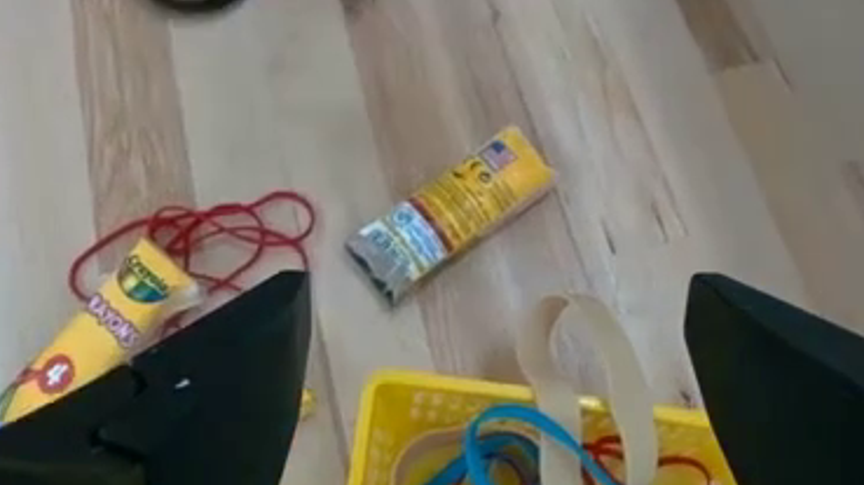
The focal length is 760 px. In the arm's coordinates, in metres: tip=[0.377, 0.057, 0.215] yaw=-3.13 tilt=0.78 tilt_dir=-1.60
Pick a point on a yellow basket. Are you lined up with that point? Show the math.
Yellow basket: pixel (415, 401)
Where the gripper would land if lowered vertically: (431, 436)
Offset right in the image ≈ -0.007 m
Offset up in the image ≈ 0.010 m
Image right, in the arm's axes = (cos(yaw), sin(yaw)) = (cos(-3.13), sin(-3.13)) = (-1.000, -0.012)
Image up, in the arm's axes = (-sin(yaw), cos(yaw)) = (0.012, -1.000)
Move = offset right × image right + offset up × image up = -0.007 × (-1.000, -0.012) + 0.010 × (0.012, -1.000) = (0.007, -0.010) m
Target = tip + move = (0.377, 0.057) + (0.007, -0.010) = (0.384, 0.047) m
Distance to move = √(0.007² + (-0.010)²) = 0.012 m
Lined up (within 0.02 m)? 0.012 < 0.02, so yes
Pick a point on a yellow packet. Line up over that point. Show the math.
Yellow packet: pixel (499, 181)
Where the gripper would land if lowered vertically: (431, 436)
Offset right in the image ≈ 0.030 m
Offset up in the image ≈ 0.108 m
Image right, in the arm's axes = (cos(yaw), sin(yaw)) = (cos(-3.13), sin(-3.13)) = (-1.000, -0.012)
Image up, in the arm's axes = (-sin(yaw), cos(yaw)) = (0.012, -1.000)
Move = offset right × image right + offset up × image up = 0.030 × (-1.000, -0.012) + 0.108 × (0.012, -1.000) = (-0.029, -0.108) m
Target = tip + move = (0.377, 0.057) + (-0.029, -0.108) = (0.348, -0.051) m
Distance to move = √((-0.029)² + (-0.108)²) = 0.112 m
Lined up before moving (within 0.02 m)? 0.112 ≥ 0.02, so no
